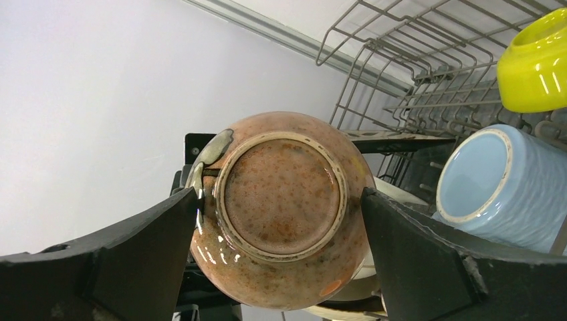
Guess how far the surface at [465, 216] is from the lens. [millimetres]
About 240 mm from the camera.
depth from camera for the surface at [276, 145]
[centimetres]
Maybe 15.0 cm.
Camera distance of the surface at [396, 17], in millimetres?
The depth is 396 mm.
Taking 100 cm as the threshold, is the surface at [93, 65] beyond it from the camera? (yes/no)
no
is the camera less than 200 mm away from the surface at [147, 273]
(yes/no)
yes
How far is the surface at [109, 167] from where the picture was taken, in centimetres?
I'd say 57.9 cm.
